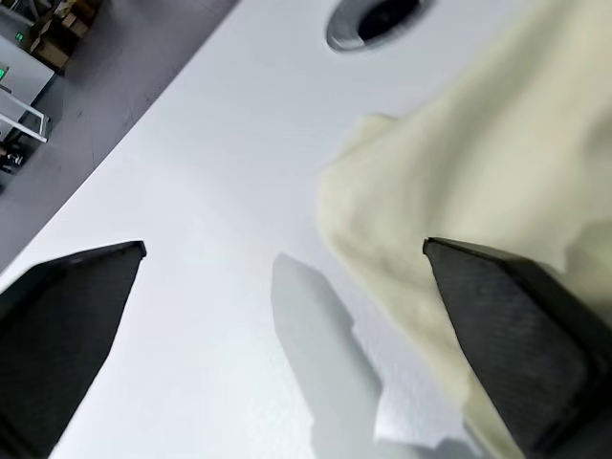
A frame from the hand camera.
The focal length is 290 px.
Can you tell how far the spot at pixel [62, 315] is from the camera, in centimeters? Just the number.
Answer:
6.4
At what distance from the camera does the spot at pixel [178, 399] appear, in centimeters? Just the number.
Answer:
15.2
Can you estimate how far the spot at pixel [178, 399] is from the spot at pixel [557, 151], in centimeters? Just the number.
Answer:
20.1
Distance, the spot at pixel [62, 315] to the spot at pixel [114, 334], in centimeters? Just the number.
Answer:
2.3
